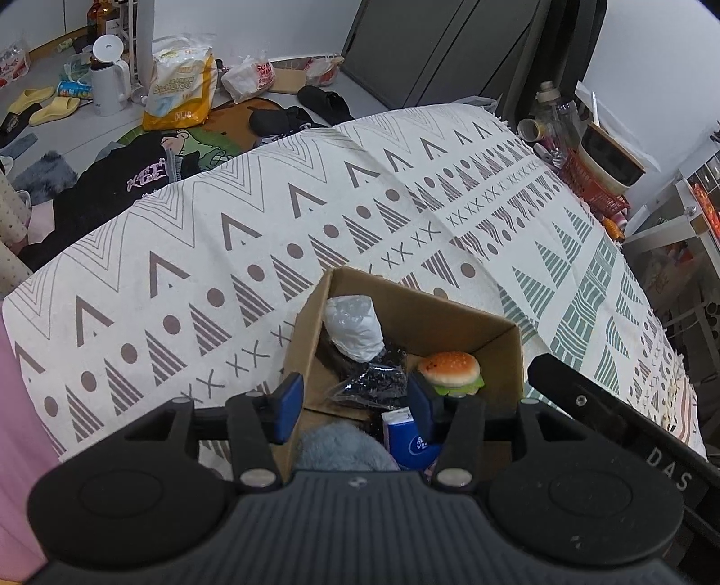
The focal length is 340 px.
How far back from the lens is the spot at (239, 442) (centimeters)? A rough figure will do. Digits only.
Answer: 7
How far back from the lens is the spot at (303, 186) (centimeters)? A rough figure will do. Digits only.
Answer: 35
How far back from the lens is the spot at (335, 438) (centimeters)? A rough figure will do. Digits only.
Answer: 19
